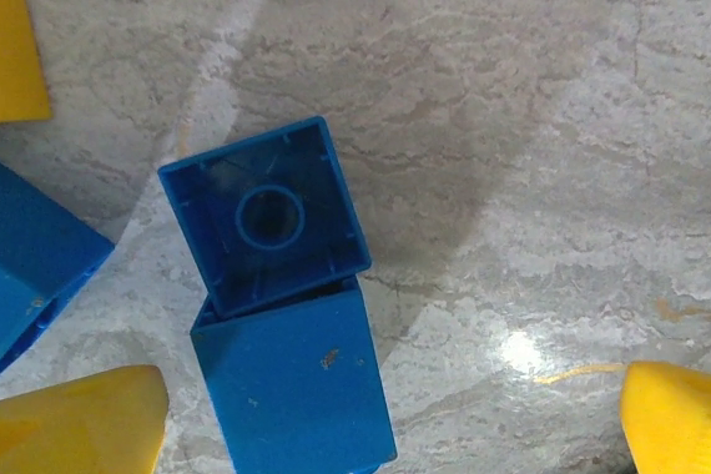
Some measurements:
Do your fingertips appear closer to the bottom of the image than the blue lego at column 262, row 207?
Yes.
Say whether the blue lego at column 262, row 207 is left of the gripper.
Yes
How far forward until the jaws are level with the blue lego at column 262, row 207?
Close to 2 cm.
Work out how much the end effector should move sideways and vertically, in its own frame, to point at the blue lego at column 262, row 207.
Go 3 cm left and 3 cm up.
